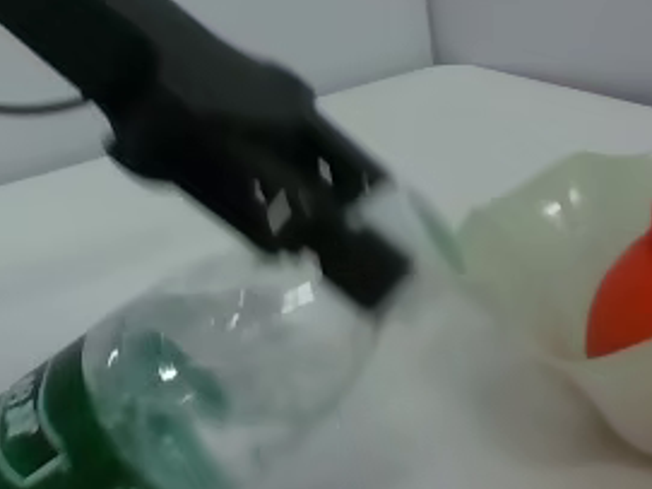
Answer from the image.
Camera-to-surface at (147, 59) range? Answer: About 388 millimetres
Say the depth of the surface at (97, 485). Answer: About 385 millimetres
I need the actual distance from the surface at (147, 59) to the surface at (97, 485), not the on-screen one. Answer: About 114 millimetres
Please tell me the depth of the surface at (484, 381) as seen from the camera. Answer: About 540 millimetres
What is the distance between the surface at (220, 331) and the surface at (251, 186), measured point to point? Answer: About 40 millimetres
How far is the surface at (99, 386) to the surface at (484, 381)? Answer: About 194 millimetres
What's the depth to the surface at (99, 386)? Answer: About 386 millimetres
